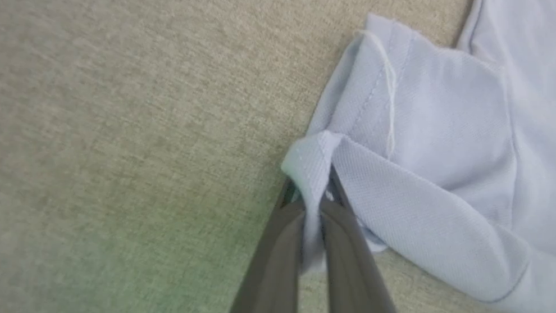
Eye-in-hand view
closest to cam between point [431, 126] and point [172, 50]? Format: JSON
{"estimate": "point [172, 50]"}
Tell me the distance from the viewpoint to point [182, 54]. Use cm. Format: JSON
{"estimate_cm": 9.4}
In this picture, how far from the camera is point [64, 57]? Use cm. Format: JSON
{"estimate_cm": 8.7}
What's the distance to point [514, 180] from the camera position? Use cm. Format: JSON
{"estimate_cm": 12.3}
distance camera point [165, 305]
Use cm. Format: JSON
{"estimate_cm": 9.6}
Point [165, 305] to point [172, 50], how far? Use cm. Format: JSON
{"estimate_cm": 8.6}
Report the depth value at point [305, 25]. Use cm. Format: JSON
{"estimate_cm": 10.3}
